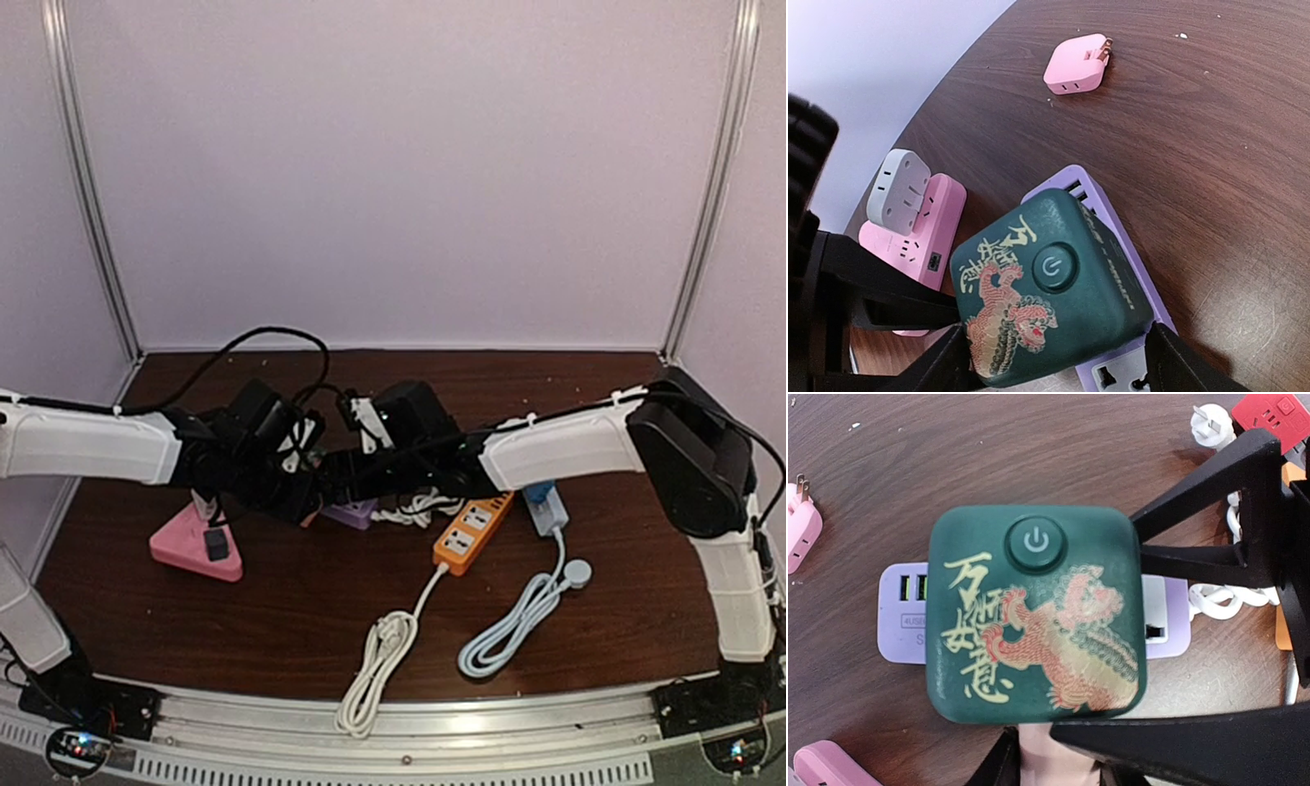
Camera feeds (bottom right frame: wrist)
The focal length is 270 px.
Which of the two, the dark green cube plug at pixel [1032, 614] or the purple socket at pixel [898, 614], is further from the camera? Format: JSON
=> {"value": "purple socket"}
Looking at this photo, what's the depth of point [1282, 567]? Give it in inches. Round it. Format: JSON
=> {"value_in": 3}
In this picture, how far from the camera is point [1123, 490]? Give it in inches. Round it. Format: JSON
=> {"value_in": 7}
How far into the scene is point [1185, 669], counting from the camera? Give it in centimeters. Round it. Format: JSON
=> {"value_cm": 16}
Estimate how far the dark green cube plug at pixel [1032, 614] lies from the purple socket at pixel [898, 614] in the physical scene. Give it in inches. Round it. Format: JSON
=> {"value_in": 4}
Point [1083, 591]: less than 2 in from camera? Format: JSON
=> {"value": false}
